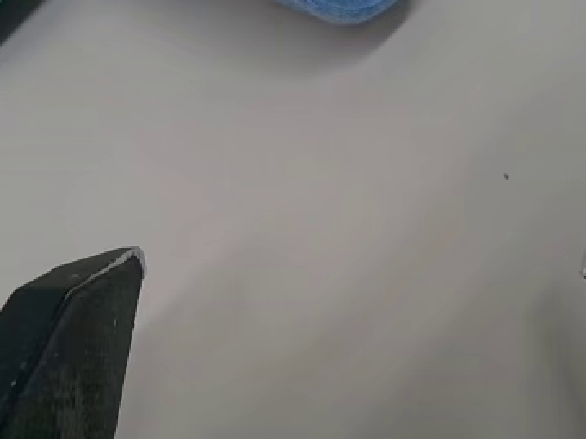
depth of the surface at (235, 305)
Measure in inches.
5 inches or so.

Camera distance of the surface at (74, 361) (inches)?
Close to 3 inches.

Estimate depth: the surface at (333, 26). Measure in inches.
About 7 inches from the camera.

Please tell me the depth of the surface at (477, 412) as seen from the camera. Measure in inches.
Looks like 4 inches.

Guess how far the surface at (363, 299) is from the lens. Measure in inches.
Depth: 5 inches.

